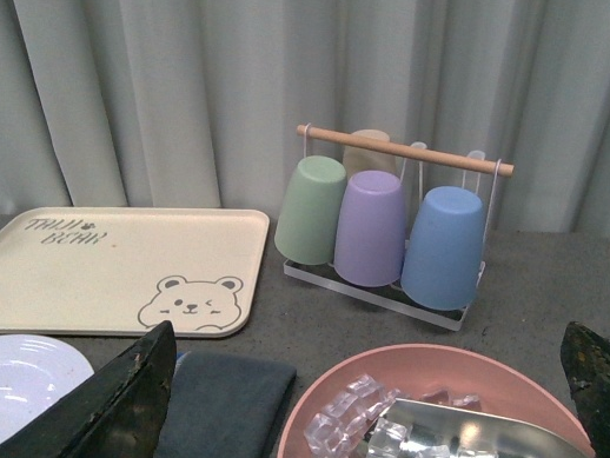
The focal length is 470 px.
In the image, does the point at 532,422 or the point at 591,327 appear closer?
the point at 532,422

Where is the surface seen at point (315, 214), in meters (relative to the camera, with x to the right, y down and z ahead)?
(0.011, -0.015, 0.503)

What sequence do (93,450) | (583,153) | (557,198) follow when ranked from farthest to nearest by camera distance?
(557,198) > (583,153) > (93,450)

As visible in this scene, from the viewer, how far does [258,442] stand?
15.03 inches

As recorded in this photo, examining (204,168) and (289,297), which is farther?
(204,168)

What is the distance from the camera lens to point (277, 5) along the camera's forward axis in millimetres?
558

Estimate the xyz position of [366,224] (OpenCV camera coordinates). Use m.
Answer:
(0.062, -0.005, 0.466)

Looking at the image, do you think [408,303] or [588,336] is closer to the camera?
[588,336]

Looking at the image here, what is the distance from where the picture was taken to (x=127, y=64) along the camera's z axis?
2.056 feet

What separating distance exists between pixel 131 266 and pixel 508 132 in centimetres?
55.6

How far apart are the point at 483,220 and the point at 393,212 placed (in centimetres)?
8.5

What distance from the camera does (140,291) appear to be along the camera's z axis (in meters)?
0.58

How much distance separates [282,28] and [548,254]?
47.4cm

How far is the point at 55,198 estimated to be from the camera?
740 mm

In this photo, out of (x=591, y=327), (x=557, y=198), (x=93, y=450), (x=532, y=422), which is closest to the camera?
(x=93, y=450)

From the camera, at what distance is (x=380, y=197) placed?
0.45 meters

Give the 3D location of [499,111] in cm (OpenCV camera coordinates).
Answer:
(26.2, -15.8, 61.9)

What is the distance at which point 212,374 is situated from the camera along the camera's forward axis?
1.456 feet

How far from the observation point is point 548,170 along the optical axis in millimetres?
679

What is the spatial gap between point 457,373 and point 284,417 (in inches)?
6.36

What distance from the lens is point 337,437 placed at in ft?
1.04

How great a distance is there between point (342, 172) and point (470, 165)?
0.442 feet

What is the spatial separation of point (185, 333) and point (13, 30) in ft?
1.47
